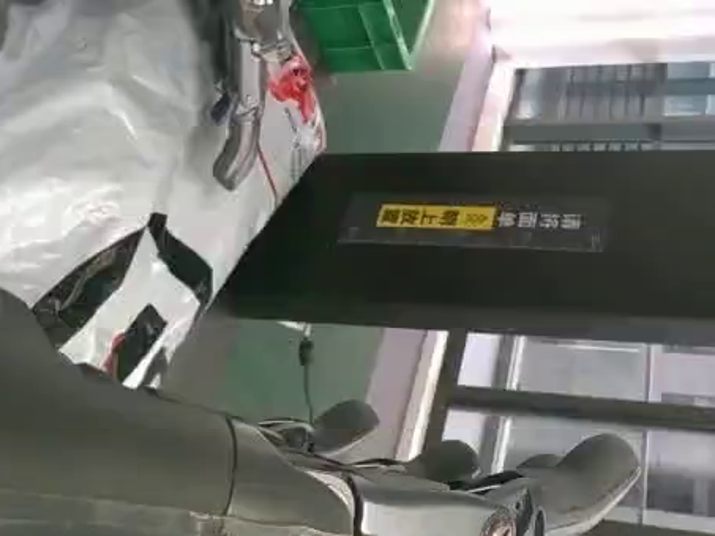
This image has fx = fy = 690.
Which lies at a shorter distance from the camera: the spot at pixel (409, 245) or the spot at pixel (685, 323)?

spot at pixel (685, 323)

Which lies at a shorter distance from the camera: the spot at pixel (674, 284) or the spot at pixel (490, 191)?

spot at pixel (674, 284)

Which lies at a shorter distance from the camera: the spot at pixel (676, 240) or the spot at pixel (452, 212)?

spot at pixel (676, 240)

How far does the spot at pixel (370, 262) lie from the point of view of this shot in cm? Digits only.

47.7

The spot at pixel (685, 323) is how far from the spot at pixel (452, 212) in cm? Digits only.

17.5

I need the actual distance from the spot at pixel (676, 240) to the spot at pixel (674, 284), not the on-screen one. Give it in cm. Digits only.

3.2

